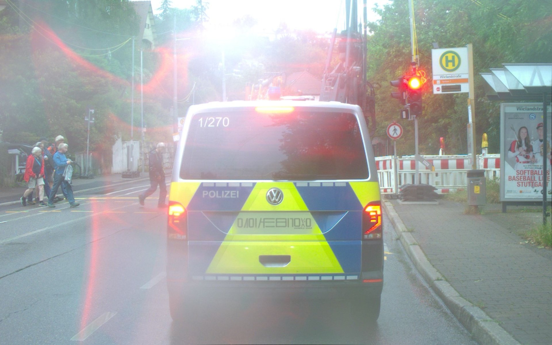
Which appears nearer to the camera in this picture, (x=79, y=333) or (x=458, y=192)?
(x=79, y=333)

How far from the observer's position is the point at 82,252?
14489 mm

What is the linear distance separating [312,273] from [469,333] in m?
1.48

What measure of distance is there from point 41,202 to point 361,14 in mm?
36377

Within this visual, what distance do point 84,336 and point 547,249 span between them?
7.77 meters

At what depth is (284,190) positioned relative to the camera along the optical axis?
7878mm

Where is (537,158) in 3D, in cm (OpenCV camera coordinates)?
(530, -20, 1981)

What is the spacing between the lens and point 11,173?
31.7m

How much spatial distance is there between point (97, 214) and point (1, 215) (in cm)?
204

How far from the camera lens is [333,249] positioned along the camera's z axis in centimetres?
789

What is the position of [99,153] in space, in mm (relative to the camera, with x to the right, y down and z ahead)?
(-7650, -678, 43258)

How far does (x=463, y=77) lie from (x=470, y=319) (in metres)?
12.0

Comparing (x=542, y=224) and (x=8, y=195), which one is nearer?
(x=542, y=224)

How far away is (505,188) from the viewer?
23246 mm

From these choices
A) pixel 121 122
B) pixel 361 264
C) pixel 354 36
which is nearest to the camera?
pixel 361 264

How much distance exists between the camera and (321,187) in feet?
25.9

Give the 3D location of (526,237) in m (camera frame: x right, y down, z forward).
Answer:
(3.92, 1.05, 15.31)

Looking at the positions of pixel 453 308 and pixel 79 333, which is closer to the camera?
pixel 79 333

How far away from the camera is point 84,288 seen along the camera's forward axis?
431 inches

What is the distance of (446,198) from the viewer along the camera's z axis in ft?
75.6

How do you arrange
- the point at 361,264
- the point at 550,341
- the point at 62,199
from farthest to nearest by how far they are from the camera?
1. the point at 62,199
2. the point at 361,264
3. the point at 550,341

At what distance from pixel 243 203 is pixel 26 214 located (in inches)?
580

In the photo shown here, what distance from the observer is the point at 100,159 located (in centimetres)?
4327
